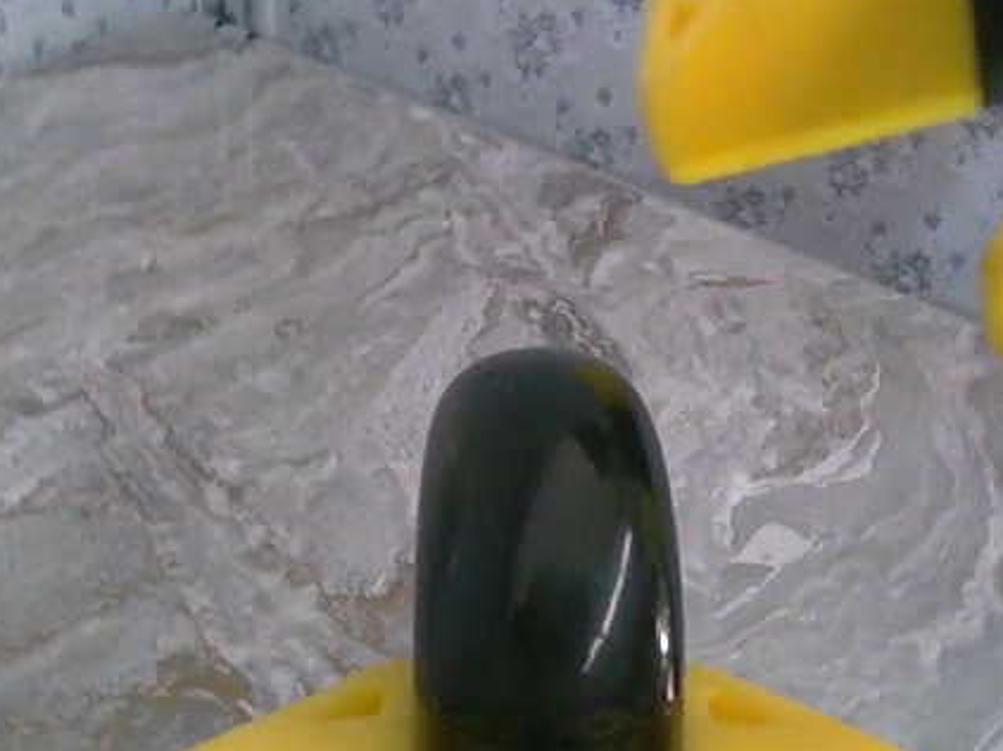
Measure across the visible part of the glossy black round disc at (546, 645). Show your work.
True size: about 1.9 cm
Edges: (414, 645), (683, 645)
Size in pixels = 683 - 414 = 269 px
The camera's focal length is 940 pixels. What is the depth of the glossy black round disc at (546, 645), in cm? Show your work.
Depth = focal length * true size / size in pixels = 940 * 1.9 / 269 = 6.6 cm
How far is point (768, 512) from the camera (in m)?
0.397
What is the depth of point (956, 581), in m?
0.387
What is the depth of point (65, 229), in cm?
45.1
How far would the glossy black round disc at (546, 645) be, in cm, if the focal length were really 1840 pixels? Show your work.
Depth = focal length * true size / size in pixels = 1840 * 1.9 / 269 = 13.0 cm
